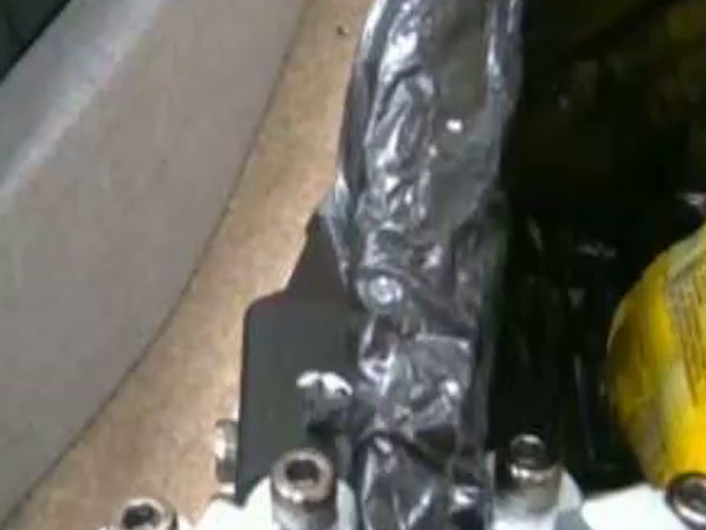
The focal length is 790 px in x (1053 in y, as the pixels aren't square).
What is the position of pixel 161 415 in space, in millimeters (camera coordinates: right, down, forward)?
(-129, 76, 514)

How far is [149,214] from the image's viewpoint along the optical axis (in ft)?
1.619

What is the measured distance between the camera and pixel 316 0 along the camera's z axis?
2.317 feet

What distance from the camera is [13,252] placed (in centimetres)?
39.5

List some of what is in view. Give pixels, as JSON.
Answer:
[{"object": "crinkled liner", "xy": [428, 167]}]

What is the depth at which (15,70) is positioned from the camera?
0.401 m

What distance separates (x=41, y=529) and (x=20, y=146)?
0.196 m

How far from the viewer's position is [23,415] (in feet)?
1.475

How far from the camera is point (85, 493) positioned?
48.9cm

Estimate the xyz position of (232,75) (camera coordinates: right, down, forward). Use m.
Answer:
(-0.087, -0.101, 0.558)

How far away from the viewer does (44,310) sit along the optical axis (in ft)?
1.412

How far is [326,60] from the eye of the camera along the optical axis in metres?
0.669
